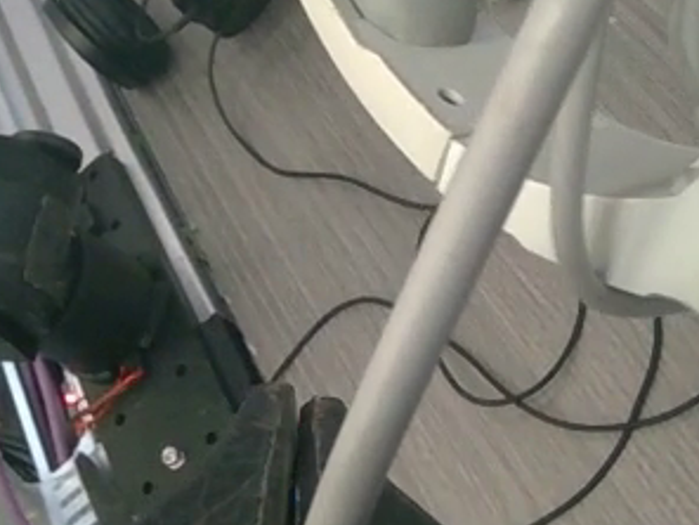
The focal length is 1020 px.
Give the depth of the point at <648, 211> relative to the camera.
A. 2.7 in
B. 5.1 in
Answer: B
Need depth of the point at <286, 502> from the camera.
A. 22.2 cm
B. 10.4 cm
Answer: B
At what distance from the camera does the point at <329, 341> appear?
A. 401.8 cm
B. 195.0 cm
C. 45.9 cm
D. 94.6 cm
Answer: C
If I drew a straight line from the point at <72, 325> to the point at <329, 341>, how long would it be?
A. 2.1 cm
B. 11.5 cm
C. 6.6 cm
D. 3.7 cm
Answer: B
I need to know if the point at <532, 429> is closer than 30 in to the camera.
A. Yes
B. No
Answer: A
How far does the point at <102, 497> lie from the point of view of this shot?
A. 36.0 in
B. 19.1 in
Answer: B
